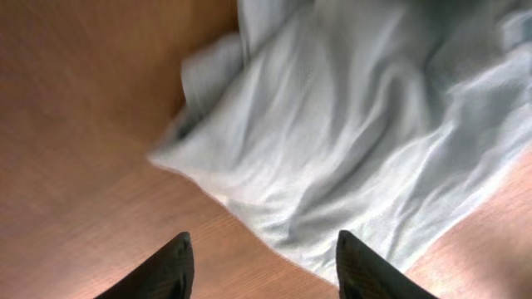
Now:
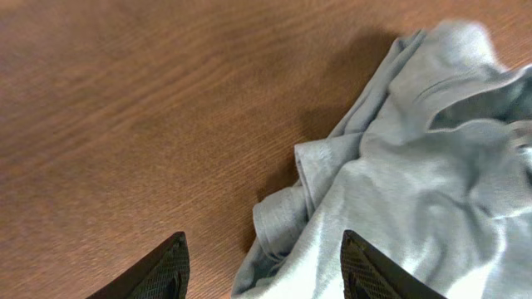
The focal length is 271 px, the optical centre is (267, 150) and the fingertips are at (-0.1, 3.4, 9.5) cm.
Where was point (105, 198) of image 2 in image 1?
out of view
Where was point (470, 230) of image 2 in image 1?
[424, 93]
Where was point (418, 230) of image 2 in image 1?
[370, 87]
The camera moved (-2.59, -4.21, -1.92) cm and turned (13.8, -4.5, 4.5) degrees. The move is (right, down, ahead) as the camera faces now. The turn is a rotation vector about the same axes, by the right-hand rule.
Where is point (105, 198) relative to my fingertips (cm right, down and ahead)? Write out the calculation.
Match in image 1: out of view, so can't triangulate
Depth by eye ≈ 17.8 cm
Right of the camera = (x − centre x) × depth / focal length = (105 − 267) × 17.8 / 271 = -10.6 cm
Down from the camera = (y − centre y) × depth / focal length = (198 − 150) × 17.8 / 271 = 3.2 cm
From the fingertips = (right, down, depth) − fingertips = (-10.6, 3.2, 17.8) − (-0.1, 3.4, 9.5) = (-10.5, -0.2, 8.3) cm
Between the fingers? no
